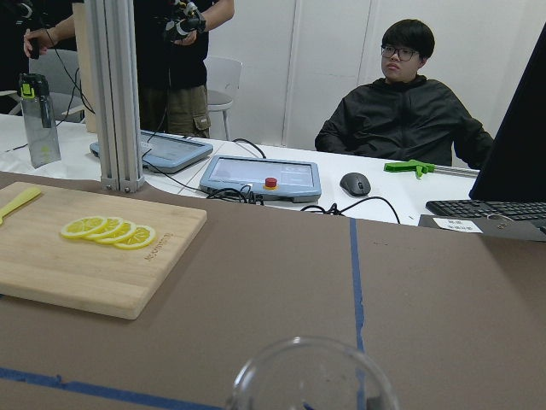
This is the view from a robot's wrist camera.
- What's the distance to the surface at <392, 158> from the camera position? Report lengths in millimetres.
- approximately 1534 mm
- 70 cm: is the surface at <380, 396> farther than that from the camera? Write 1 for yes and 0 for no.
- 0
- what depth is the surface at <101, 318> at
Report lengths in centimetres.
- approximately 41.4 cm
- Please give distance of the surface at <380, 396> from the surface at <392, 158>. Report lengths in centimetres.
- approximately 128.4 cm
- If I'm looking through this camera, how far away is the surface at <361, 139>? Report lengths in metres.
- approximately 1.640 m
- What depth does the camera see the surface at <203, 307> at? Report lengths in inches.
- approximately 17.4 in
